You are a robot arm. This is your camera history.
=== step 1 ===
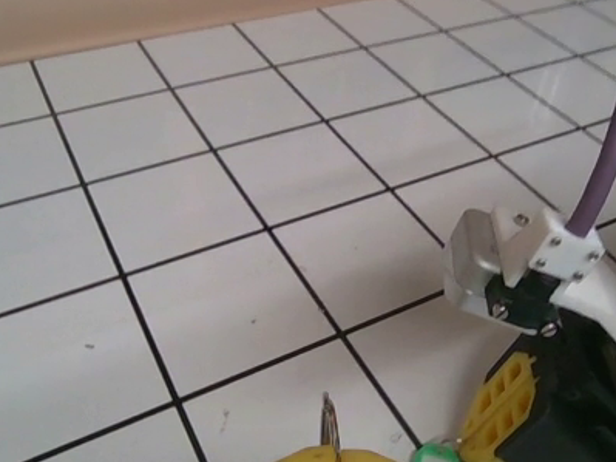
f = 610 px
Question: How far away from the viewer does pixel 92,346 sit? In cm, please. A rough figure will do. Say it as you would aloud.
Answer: Thirty-four centimetres.

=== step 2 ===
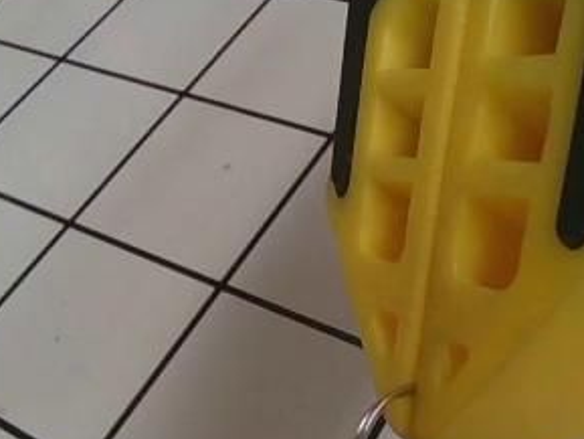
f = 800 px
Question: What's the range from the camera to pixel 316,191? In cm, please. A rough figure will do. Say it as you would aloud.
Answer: Thirty-nine centimetres.

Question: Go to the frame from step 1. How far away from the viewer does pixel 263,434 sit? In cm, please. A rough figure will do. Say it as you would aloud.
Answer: Thirty-one centimetres.

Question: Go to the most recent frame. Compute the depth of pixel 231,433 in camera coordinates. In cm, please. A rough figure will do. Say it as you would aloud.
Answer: Thirty-two centimetres.

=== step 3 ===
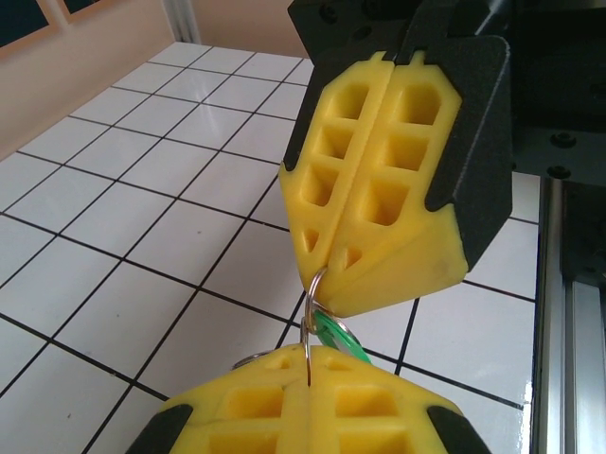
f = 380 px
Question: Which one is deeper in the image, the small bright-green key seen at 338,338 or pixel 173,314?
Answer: Pixel 173,314.

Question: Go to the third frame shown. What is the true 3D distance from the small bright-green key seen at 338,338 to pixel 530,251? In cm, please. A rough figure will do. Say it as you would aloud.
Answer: Thirty-four centimetres.

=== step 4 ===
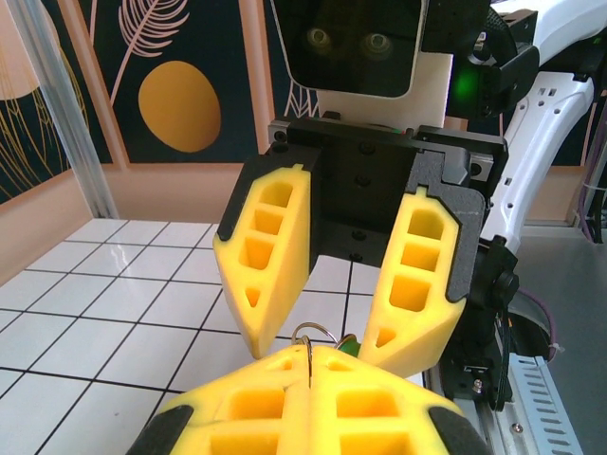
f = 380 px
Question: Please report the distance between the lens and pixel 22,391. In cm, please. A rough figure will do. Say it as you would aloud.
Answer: Forty-six centimetres.

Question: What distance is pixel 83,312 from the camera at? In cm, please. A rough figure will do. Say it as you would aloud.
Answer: Fifty-eight centimetres.

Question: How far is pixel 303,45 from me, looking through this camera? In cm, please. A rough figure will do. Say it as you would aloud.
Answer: Twelve centimetres.

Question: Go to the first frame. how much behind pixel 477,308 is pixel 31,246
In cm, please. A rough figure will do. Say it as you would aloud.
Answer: Seventeen centimetres.

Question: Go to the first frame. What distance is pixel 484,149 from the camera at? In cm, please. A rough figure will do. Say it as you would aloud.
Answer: Fifty centimetres.

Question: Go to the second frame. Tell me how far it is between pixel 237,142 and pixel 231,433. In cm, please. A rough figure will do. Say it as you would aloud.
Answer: Seventeen centimetres.

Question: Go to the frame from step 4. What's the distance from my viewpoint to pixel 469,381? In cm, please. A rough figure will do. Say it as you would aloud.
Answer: Forty-two centimetres.

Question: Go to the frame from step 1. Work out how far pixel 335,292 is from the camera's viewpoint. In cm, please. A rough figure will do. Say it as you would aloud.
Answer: Thirty-eight centimetres.

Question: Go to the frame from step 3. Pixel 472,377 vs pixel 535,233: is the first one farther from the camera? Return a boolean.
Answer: False

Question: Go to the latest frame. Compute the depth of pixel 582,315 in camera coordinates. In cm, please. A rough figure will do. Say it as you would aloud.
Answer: Fifty centimetres.

